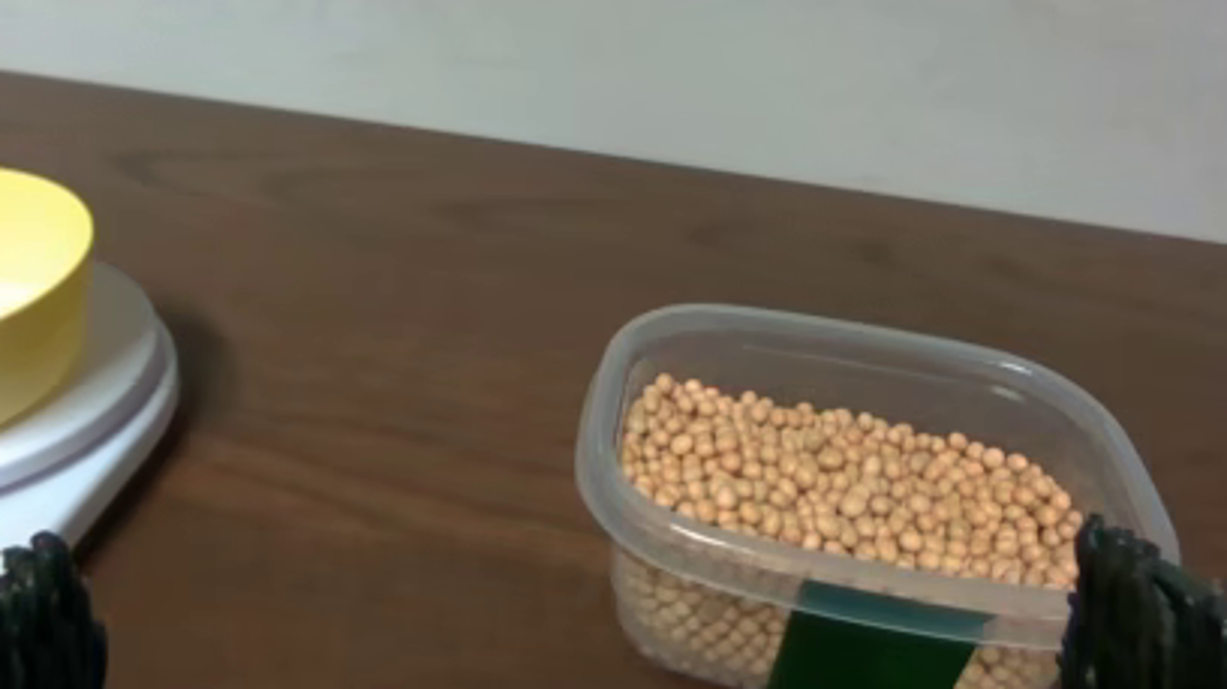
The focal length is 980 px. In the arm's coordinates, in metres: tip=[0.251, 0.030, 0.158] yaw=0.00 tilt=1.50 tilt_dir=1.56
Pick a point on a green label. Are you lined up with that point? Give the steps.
Green label: pixel (864, 675)
Going straight down, the gripper lands: below the image
Offset right in the image ≈ 0.089 m
Offset up in the image ≈ 0.114 m
Image right, in the arm's axes = (cos(yaw), sin(yaw)) = (cos(0.00), sin(0.00)) = (1.000, 0.000)
Image up, in the arm's axes = (-sin(yaw), cos(yaw)) = (0.000, 1.000)
Move = offset right · image right + offset up · image up = 0.089 · (1.000, 0.000) + 0.114 · (0.000, 1.000) = (0.089, 0.114) m
Target = tip + move = (0.251, 0.030) + (0.089, 0.114) = (0.340, 0.144) m
Distance to move = √(0.089² + 0.114²) = 0.145 m
Lined up (within 0.02 m)? 0.145 ≥ 0.02, so no
